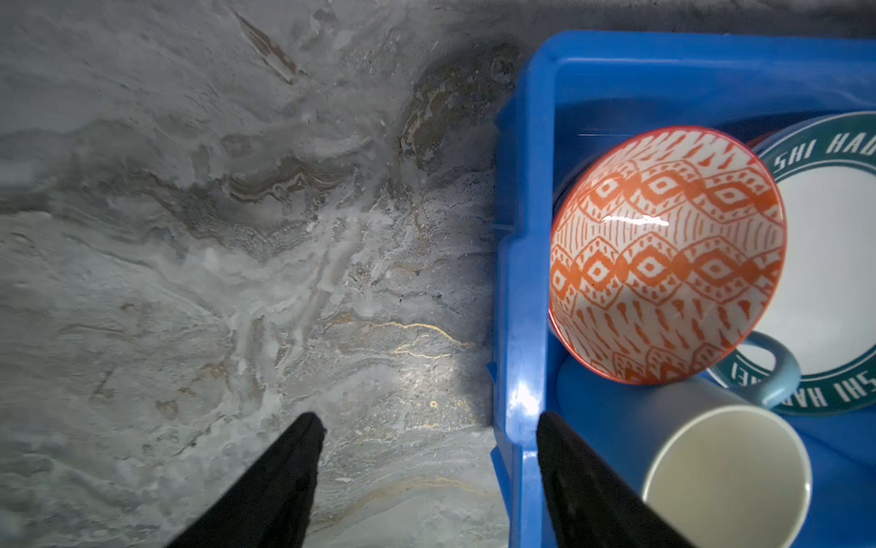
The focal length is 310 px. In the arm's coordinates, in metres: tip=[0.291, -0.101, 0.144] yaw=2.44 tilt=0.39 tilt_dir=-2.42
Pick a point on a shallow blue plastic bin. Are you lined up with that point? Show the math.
Shallow blue plastic bin: pixel (603, 86)
Spot straight below the gripper: (416, 314)
Offset right in the image ≈ 0.091 m
Offset up in the image ≈ 0.124 m
Image right, in the arm's axes = (cos(yaw), sin(yaw)) = (cos(2.44), sin(2.44)) = (-0.764, 0.645)
Image up, in the arm's axes = (-sin(yaw), cos(yaw)) = (-0.645, -0.764)
Move = offset right * image right + offset up * image up = 0.091 * (-0.764, 0.645) + 0.124 * (-0.645, -0.764) = (-0.150, -0.036) m
New position = tip + move = (0.291, -0.101) + (-0.150, -0.036) = (0.141, -0.137) m
Distance to move = sqrt((-0.150)^2 + (-0.036)^2) = 0.154 m
Lined up (within 0.02 m)? 0.154 >= 0.02, so no
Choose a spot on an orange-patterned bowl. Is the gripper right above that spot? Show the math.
Orange-patterned bowl: pixel (667, 233)
Spot straight below the gripper: (416, 314)
Offset right in the image ≈ 0.151 m
Offset up in the image ≈ 0.057 m
Image right, in the arm's axes = (cos(yaw), sin(yaw)) = (cos(2.44), sin(2.44)) = (-0.764, 0.645)
Image up, in the arm's axes = (-sin(yaw), cos(yaw)) = (-0.645, -0.764)
Move = offset right * image right + offset up * image up = 0.151 * (-0.764, 0.645) + 0.057 * (-0.645, -0.764) = (-0.152, 0.054) m
New position = tip + move = (0.291, -0.101) + (-0.152, 0.054) = (0.139, -0.047) m
Distance to move = sqrt((-0.152)^2 + 0.054^2) = 0.161 m
Lined up (within 0.02 m)? 0.161 >= 0.02, so no
